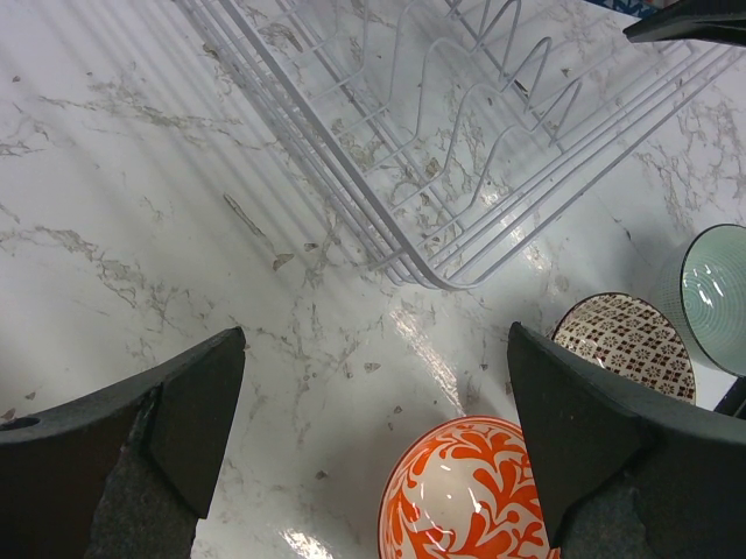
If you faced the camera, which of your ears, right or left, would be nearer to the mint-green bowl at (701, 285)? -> Left.
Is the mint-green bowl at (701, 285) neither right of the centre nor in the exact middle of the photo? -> No.
